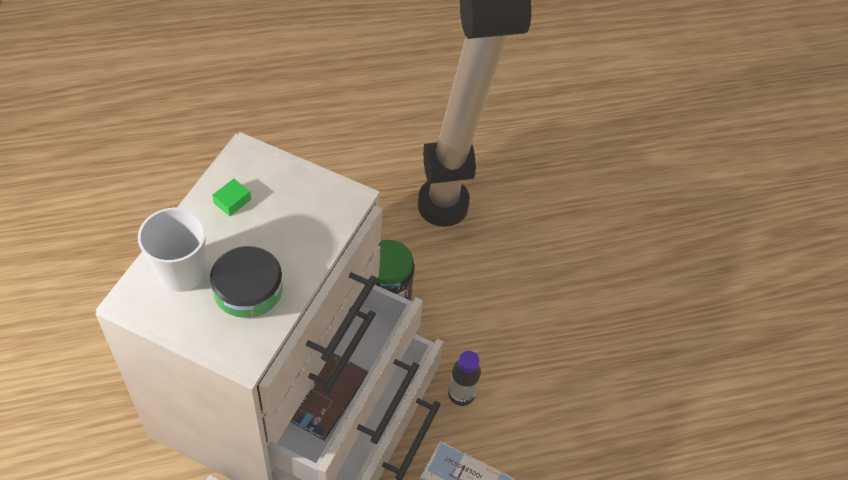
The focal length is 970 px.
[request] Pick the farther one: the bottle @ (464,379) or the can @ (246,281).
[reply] the bottle
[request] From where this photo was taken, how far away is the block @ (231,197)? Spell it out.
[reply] four feet
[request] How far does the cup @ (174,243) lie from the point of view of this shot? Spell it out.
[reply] four feet
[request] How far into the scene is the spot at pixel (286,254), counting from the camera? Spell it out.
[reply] four feet
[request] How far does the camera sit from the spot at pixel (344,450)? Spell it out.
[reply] four feet
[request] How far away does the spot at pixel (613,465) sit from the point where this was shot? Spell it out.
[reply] five feet
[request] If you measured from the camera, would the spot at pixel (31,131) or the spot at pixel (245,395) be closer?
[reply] the spot at pixel (245,395)
